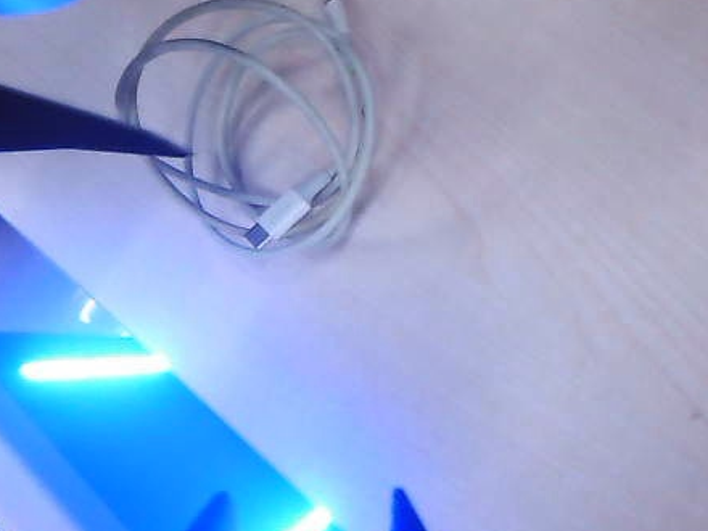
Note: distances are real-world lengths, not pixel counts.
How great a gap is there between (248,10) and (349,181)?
0.251ft

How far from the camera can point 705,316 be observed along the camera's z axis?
0.21m

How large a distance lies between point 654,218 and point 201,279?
0.16 metres

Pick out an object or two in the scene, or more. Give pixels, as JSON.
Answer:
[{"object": "cable", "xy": [251, 124]}]

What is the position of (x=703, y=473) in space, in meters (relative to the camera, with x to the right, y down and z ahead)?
(0.102, 0.061, 0.215)

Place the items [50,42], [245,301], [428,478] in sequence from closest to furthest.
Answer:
1. [428,478]
2. [245,301]
3. [50,42]

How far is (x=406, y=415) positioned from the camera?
24.6cm

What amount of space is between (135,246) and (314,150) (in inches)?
3.17

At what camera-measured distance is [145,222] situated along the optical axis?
0.28m

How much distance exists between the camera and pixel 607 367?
0.735ft

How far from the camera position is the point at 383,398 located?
24.9 cm

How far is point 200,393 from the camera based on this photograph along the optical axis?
0.27 m

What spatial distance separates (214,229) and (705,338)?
16.8 cm

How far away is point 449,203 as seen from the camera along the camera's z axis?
9.49 inches

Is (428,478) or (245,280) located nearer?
(428,478)

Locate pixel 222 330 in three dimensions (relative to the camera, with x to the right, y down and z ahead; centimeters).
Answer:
(-4.8, 2.3, 27.1)

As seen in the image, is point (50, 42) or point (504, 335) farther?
point (50, 42)

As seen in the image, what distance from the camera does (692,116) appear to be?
21.5 centimetres
